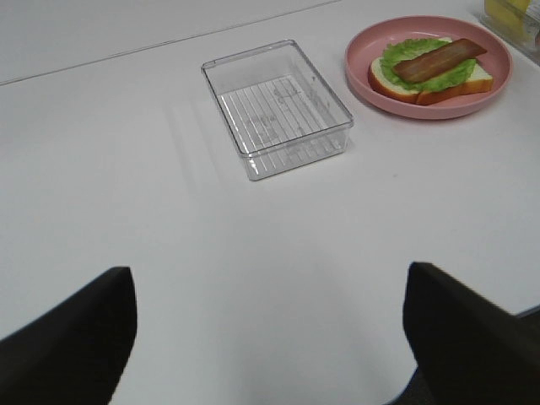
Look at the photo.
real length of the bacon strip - 4.6 inches
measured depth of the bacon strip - 21.2 inches
